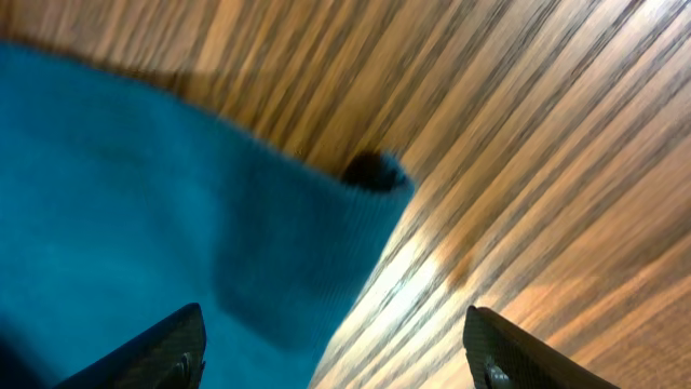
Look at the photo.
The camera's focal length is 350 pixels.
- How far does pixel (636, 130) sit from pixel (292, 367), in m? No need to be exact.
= 0.12
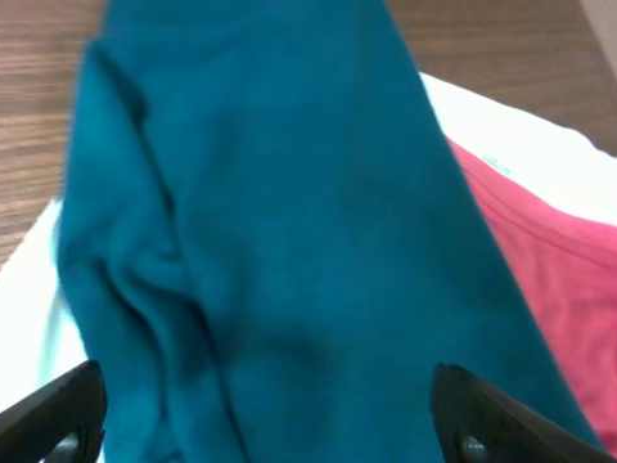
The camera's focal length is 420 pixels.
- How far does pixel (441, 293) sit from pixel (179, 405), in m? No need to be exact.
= 0.11
